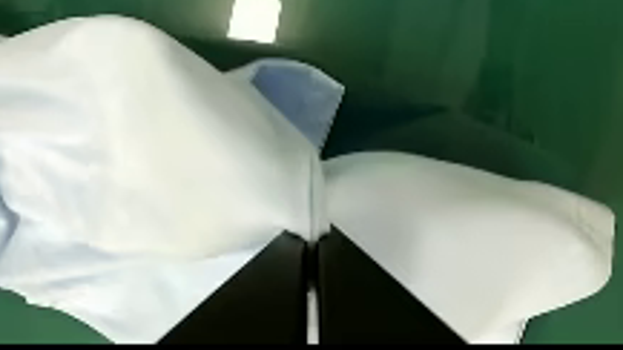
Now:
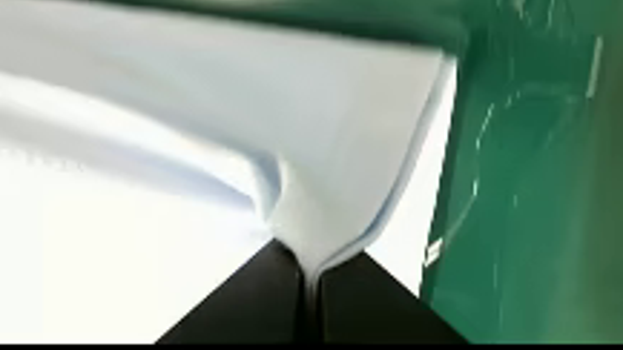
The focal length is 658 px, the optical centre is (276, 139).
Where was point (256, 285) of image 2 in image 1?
on the gripper
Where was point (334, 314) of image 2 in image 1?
on the gripper
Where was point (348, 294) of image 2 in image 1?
on the gripper
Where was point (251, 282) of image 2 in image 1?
on the gripper
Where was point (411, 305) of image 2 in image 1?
on the gripper
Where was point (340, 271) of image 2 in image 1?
on the gripper
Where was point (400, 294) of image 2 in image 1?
on the gripper
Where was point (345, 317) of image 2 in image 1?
on the gripper
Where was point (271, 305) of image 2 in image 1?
on the gripper
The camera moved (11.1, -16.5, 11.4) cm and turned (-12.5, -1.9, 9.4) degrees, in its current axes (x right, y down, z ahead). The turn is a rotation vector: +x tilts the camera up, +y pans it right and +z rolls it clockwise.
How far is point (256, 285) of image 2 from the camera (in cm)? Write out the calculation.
Match in image 1: it moves with the camera, so can't triangulate
Depth ≈ 12.5 cm
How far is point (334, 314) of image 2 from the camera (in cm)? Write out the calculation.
Match in image 1: it moves with the camera, so can't triangulate
Depth ≈ 11.6 cm
